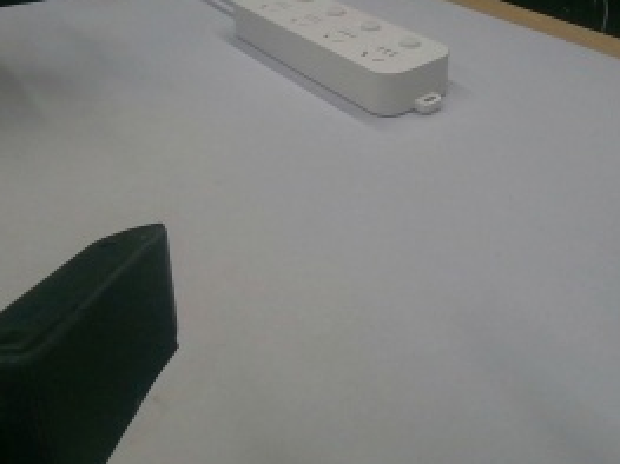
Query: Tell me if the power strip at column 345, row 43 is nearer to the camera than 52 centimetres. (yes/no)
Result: Yes
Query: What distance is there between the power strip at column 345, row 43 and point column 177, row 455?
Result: About 27.9 centimetres
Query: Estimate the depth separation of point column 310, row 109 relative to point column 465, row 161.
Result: About 5.0 centimetres
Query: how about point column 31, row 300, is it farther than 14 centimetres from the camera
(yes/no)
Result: No
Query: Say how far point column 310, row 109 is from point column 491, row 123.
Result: About 12.1 centimetres
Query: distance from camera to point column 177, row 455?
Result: About 17.5 centimetres
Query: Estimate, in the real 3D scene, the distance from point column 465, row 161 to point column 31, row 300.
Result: About 26.6 centimetres
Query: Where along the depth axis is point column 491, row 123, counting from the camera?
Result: About 32.7 centimetres
